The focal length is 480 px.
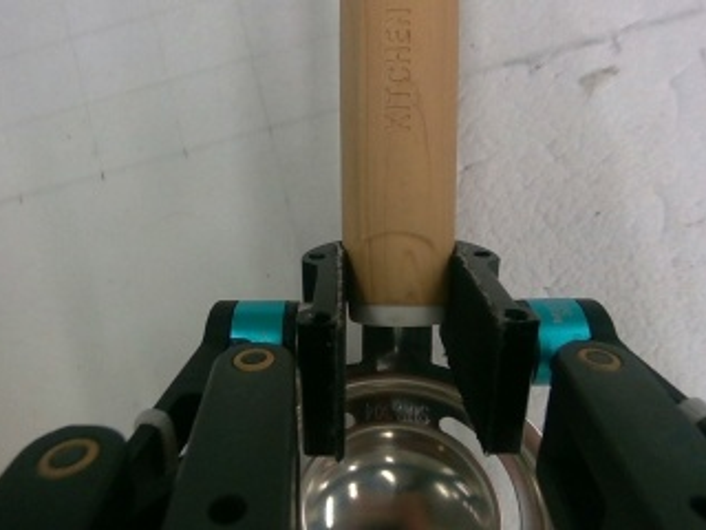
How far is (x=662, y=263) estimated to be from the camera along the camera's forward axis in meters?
0.123

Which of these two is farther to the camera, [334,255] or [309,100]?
[309,100]

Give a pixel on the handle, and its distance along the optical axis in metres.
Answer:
(398, 133), 0.090 metres

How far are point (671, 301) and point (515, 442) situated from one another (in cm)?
7.4

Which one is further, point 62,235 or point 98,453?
point 62,235

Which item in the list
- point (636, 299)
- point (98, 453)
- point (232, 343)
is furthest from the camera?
point (636, 299)

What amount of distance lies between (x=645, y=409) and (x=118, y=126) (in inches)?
5.24

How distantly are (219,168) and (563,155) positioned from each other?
0.296 feet

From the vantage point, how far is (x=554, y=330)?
79 millimetres

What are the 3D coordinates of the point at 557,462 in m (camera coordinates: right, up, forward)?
(0.029, -0.028, 0.069)

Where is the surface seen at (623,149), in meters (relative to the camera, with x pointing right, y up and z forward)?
(0.070, 0.030, 0.125)

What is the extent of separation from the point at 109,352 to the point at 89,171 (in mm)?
49

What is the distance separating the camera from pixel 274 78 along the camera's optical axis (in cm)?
12.7

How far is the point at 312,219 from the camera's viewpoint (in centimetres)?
12.6

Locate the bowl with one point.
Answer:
(398, 473)

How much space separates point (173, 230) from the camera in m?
0.126

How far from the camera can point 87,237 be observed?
0.417ft

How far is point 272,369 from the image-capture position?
0.218ft

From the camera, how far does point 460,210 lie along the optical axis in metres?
0.125
